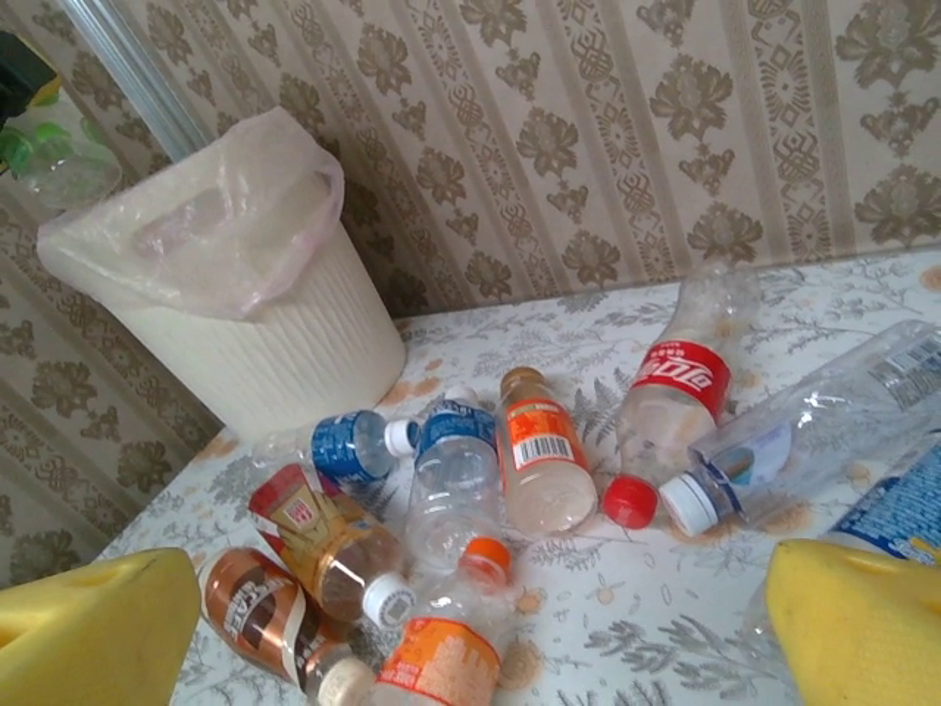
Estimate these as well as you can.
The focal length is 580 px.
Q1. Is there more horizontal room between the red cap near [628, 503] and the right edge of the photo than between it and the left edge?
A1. No

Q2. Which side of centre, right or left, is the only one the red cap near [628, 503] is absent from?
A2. Left

